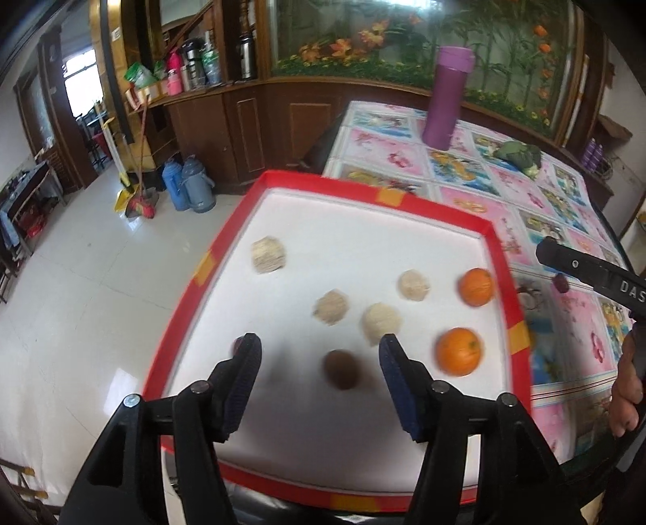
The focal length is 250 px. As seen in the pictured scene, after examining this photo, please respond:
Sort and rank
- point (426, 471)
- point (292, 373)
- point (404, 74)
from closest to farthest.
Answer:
point (426, 471), point (292, 373), point (404, 74)

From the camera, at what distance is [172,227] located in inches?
54.58

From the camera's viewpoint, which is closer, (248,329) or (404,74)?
(248,329)

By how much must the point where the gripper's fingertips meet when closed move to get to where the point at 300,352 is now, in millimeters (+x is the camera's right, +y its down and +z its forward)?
(-13, 18, 32)

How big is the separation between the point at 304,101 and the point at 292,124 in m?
0.161

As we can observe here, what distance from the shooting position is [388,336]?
11.0 centimetres

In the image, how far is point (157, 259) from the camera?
1.234 m

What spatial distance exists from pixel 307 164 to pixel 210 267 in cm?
23.3

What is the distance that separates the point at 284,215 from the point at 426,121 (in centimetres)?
36.8

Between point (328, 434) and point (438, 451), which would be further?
point (328, 434)

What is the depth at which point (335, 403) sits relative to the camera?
0.469ft

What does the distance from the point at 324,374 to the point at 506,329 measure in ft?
0.539

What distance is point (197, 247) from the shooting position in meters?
1.279

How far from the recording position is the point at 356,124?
1.420 feet

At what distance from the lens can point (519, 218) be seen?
0.939 feet

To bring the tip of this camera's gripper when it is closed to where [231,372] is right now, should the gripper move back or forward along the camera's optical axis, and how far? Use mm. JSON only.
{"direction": "back", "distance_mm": 47}

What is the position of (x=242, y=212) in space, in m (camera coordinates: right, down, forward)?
(-0.071, -0.056, 0.218)

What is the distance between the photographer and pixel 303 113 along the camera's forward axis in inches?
46.27

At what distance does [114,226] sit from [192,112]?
1.105 meters

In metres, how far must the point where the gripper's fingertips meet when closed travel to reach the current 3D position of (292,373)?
0.042

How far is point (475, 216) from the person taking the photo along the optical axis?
230mm

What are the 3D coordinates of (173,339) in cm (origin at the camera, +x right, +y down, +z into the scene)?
(-9.9, 4.4, 14.3)

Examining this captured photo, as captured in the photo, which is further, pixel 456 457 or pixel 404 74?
pixel 404 74

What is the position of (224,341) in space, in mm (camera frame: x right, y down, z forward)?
(-68, 48, 163)

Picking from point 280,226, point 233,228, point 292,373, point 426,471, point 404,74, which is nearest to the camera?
point 426,471

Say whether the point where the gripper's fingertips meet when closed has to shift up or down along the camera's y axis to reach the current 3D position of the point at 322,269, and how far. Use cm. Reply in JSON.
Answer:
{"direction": "up", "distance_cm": 3.8}

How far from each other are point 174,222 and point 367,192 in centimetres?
156.9
